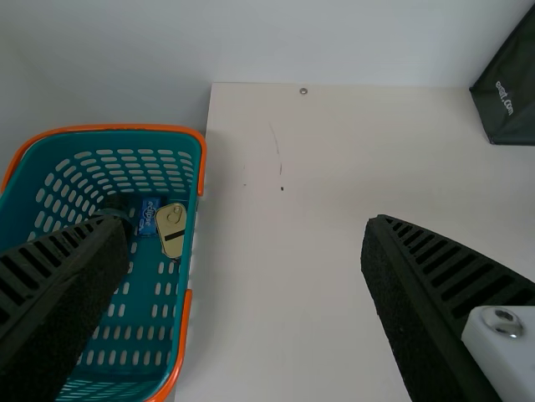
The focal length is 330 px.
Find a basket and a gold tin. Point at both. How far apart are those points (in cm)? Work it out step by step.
Basket: at (190, 243), depth ≈ 39.8 cm
Gold tin: at (171, 229), depth ≈ 56.9 cm
Gap in the image plane ≈ 7.3 cm
Depth gap = 56.9 - 39.8 = 17.1 cm
Distance = √(gap in the image plane² + depth gap²) = √(7.3² + 17.1²) = 18.6 cm
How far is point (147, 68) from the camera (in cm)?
57.8
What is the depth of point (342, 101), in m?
0.589
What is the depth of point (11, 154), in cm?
59.4
